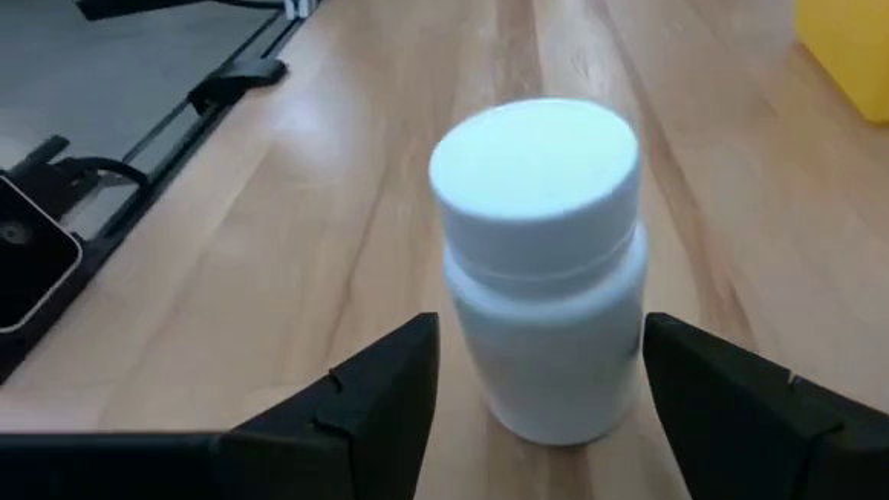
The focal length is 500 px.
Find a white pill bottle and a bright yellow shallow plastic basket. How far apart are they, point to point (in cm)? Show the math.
White pill bottle: pixel (536, 162), depth ~ 8.3 cm
Bright yellow shallow plastic basket: pixel (885, 20), depth ~ 16.2 cm
Difference in the image plane ~ 13.6 cm
Depth difference = 16.2 - 8.3 = 7.9 cm
Distance = sqrt(difference in the image plane**2 + depth difference**2) = sqrt(13.6**2 + 7.9**2) = 15.7 cm
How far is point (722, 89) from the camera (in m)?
0.223
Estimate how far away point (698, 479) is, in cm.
8.3
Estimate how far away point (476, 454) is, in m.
0.120
